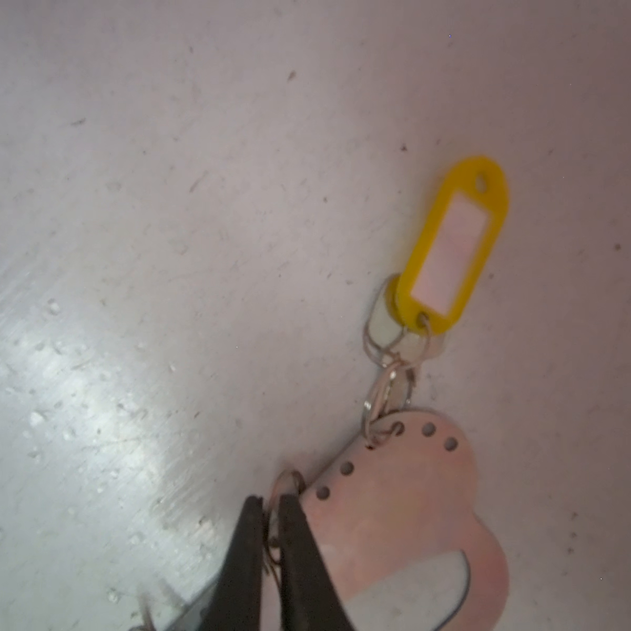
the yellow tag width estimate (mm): 20
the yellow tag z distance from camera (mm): 101
